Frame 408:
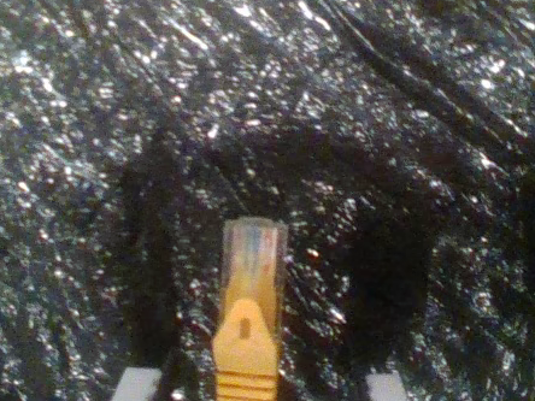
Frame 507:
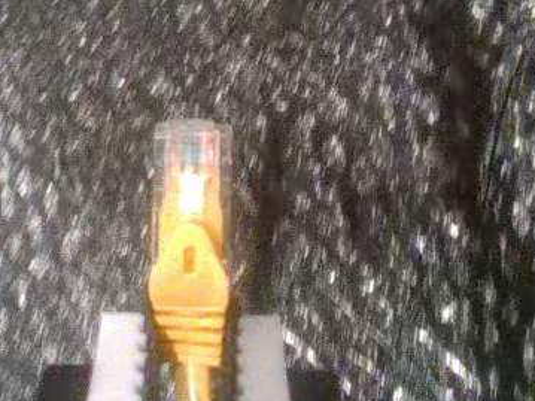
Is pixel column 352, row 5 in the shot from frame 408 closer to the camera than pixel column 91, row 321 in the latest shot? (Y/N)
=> Y
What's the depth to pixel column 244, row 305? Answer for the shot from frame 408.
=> 130 millimeters
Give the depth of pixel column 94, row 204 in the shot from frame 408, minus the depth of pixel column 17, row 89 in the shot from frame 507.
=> -86 millimeters
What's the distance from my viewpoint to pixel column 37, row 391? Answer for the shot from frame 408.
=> 151 millimeters
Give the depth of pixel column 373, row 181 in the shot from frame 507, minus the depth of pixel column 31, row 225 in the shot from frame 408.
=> 83 millimeters
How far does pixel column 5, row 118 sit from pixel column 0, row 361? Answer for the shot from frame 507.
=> 71 millimeters
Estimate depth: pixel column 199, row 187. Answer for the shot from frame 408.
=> 142 millimeters
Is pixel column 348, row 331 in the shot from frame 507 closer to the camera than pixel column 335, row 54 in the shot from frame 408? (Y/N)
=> N
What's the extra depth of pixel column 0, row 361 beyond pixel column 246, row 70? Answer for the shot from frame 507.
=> 35 millimeters
